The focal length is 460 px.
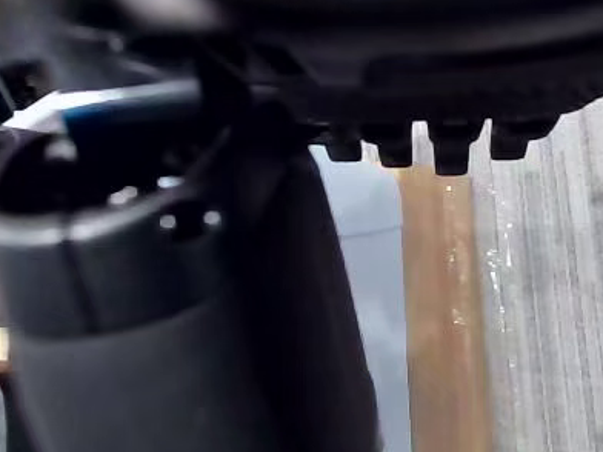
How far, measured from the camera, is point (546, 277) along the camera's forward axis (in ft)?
2.163

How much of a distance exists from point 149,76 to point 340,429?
2.25 inches

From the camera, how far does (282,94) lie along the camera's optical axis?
0.063 m

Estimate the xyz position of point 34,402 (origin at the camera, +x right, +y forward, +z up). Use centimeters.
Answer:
(-3.0, 6.1, -2.0)

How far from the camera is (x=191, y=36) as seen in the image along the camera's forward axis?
5.6 centimetres

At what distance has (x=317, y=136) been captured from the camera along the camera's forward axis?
70 millimetres

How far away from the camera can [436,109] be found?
6.8 centimetres

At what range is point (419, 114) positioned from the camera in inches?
2.73

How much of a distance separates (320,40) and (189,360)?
1.57 inches

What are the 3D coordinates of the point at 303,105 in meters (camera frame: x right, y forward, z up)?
(0.000, 0.065, 0.017)

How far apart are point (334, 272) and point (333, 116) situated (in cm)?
2.4

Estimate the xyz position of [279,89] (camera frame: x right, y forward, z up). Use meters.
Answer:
(-0.003, 0.063, 0.018)

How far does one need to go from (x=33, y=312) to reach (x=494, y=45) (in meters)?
0.060

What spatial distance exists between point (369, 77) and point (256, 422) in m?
0.046

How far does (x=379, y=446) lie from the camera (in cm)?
8.7

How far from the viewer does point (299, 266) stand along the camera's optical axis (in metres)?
0.065

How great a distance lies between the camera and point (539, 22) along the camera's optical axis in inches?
1.94
